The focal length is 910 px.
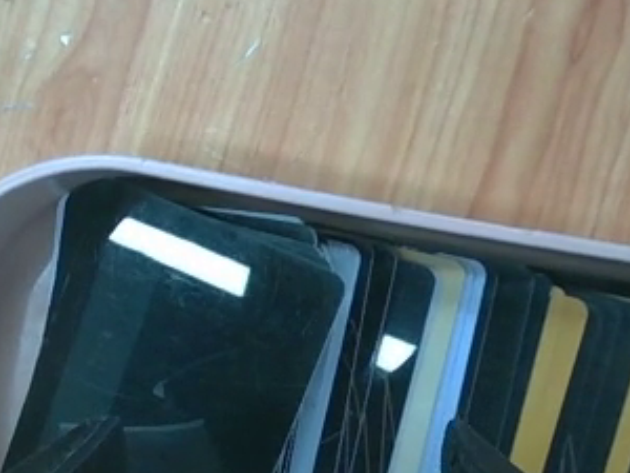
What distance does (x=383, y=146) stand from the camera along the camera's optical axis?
0.202 m

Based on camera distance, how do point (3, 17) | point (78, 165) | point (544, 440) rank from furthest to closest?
point (3, 17) → point (544, 440) → point (78, 165)

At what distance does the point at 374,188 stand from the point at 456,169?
1.9cm

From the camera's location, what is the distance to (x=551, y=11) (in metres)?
0.202

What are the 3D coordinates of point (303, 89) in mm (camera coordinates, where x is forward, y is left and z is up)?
(201, 3, 32)

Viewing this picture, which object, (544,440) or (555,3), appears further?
(555,3)

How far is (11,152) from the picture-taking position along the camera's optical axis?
200 mm

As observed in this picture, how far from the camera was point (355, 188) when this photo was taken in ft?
0.662

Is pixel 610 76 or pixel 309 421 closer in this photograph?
pixel 309 421

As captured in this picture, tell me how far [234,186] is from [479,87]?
7.1 cm

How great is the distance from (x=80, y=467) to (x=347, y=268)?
0.067 meters

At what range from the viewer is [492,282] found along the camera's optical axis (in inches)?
7.04

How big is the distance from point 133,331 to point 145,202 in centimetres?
2.5

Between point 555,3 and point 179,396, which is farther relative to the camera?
point 555,3

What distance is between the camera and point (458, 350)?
0.177 metres

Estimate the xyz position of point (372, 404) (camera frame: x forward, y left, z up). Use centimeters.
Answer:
(17.4, -1.1, -3.3)

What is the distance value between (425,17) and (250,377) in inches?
3.49

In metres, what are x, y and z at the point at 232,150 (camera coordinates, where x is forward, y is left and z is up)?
(0.201, 0.018, 0.018)

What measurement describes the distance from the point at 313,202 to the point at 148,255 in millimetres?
34

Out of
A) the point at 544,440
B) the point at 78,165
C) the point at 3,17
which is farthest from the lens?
the point at 3,17

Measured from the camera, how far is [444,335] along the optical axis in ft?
0.581

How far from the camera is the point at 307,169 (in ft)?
0.661

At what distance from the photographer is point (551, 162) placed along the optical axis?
0.664 feet
